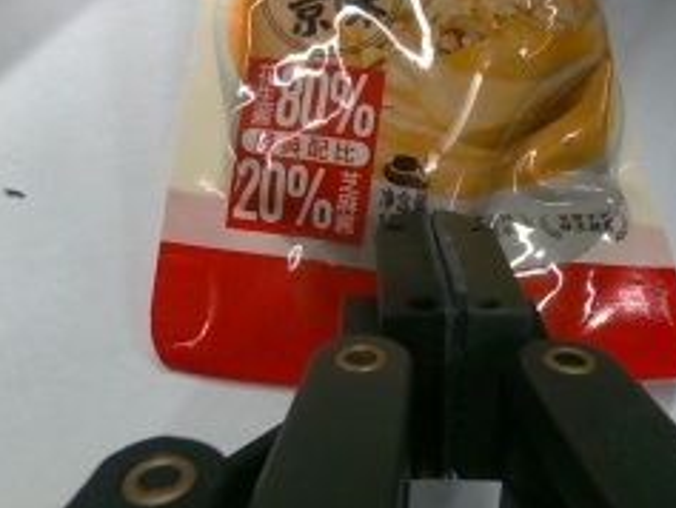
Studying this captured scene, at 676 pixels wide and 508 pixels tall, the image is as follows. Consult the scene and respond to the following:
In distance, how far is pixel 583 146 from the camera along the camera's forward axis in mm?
107

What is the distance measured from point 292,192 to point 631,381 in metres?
0.066

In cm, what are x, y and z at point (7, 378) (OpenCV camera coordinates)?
(-5.4, 2.0, 10.4)

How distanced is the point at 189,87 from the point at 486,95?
5.6 cm

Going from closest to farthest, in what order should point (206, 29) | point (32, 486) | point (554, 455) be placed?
point (554, 455)
point (32, 486)
point (206, 29)

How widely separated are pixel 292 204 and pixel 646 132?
0.084 metres

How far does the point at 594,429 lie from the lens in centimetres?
6.0

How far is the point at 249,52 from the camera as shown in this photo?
11.8 cm

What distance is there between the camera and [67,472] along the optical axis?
98mm

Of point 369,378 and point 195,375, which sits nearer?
point 369,378

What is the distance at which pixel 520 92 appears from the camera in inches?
4.61

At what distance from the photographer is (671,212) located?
0.127 meters

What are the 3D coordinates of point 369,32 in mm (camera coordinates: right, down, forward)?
(6, -41, 118)

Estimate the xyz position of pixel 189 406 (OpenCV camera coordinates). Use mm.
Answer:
(-24, 25, 104)

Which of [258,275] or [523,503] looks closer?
[523,503]

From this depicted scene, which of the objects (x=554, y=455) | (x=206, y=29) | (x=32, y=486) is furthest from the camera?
(x=206, y=29)

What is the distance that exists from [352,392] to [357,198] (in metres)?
0.046

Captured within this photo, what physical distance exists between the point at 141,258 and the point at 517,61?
8.0 cm

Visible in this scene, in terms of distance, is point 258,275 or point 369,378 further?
point 258,275

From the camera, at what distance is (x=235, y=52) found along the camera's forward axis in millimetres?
118

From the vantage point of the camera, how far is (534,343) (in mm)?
74

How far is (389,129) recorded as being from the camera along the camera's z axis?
0.370 feet

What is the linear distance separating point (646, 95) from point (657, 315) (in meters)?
0.069
